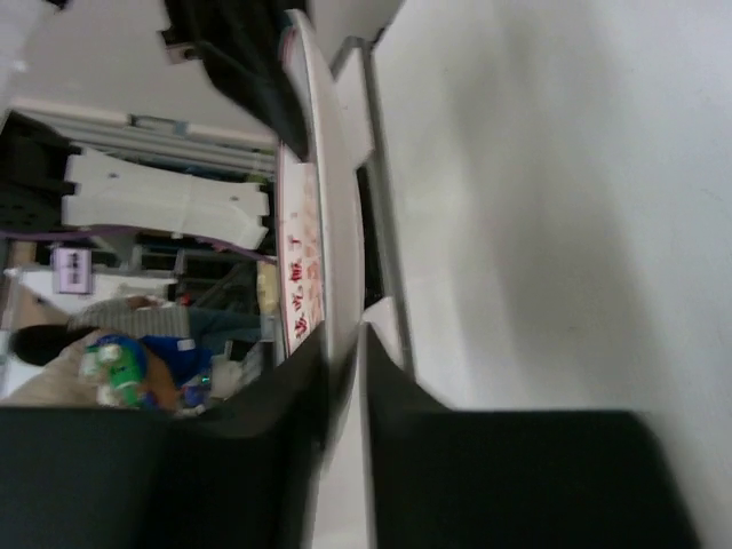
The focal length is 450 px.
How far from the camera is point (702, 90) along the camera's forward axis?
248 millimetres

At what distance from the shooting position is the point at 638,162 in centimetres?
27.8

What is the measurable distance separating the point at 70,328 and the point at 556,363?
1.967 meters

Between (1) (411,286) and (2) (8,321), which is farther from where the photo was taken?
(2) (8,321)

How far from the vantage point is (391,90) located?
57.6 cm

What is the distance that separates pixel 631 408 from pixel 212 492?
0.964 ft

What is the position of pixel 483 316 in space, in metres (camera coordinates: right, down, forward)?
(0.103, 0.031, 0.397)

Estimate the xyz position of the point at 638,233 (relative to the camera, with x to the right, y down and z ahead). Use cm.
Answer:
(16.9, -2.9, 27.6)

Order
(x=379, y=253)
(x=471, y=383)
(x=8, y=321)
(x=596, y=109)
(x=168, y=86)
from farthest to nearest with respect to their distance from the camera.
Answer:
(x=8, y=321)
(x=168, y=86)
(x=379, y=253)
(x=471, y=383)
(x=596, y=109)

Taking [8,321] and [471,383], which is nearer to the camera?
[471,383]

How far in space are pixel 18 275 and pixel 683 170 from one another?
3876 millimetres

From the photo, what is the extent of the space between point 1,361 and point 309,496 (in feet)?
8.682

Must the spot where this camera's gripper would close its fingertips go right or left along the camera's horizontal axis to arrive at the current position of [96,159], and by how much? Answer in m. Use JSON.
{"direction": "left", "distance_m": 0.261}

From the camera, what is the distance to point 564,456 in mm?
31

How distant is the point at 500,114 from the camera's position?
1.290 ft

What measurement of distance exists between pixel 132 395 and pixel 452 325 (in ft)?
2.828

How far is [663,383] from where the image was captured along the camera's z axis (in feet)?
0.842

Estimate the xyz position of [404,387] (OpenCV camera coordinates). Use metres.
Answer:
(0.008, 0.021, 0.091)

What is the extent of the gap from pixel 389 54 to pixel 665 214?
0.443 meters

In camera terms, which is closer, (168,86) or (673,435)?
(673,435)

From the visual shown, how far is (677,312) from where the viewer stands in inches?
9.95

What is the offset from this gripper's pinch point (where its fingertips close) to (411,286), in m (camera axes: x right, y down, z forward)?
(0.057, -0.011, 0.358)

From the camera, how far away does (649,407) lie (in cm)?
26.3

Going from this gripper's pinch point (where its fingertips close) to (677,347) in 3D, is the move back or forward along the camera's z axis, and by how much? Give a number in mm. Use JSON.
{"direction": "forward", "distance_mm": 102}

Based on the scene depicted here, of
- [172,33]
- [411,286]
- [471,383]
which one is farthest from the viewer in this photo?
[411,286]

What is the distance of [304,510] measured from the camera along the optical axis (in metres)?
0.093

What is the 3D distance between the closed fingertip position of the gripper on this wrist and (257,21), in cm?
14.7
